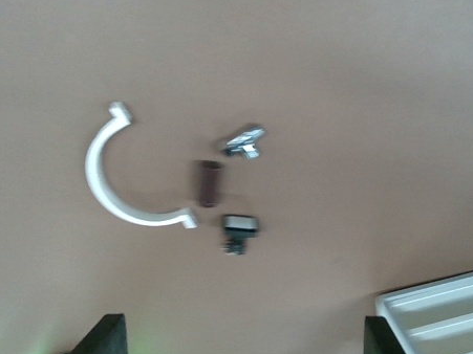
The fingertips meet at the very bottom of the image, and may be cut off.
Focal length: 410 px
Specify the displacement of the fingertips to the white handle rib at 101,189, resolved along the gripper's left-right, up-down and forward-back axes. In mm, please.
left: 220 millimetres; up: 24 millimetres; forward: 387 millimetres
